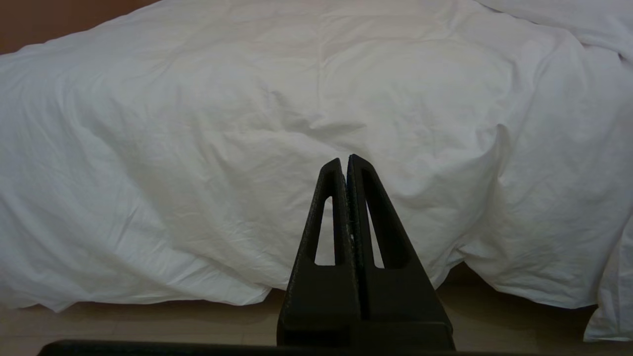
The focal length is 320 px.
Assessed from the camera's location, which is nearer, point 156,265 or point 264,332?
point 156,265

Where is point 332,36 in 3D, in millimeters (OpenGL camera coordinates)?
(32, 319, -707)

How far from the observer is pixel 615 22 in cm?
58.0

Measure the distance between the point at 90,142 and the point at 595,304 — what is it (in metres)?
0.93

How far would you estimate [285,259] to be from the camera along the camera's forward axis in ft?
1.92

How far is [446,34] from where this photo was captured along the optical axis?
0.70 metres

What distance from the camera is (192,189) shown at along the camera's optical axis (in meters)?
0.54

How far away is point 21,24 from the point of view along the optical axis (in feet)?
5.02

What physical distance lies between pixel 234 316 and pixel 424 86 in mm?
696

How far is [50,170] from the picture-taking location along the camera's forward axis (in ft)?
1.82

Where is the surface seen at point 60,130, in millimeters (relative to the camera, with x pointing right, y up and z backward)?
(-441, 88, -547)

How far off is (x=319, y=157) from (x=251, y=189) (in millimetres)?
123

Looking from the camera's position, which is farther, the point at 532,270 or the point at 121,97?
the point at 532,270

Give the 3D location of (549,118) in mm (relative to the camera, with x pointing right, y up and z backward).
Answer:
(355, 97, -494)

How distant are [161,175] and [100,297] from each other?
32.0cm

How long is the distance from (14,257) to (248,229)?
466 mm

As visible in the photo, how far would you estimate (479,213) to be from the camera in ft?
1.81

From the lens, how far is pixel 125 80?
55.8cm

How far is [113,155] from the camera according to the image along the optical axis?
21.60 inches

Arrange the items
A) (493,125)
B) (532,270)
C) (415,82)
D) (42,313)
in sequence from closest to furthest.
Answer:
(493,125)
(415,82)
(532,270)
(42,313)

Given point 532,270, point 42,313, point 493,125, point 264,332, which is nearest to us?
point 493,125

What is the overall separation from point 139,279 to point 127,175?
0.20m

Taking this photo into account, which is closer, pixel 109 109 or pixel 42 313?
pixel 109 109
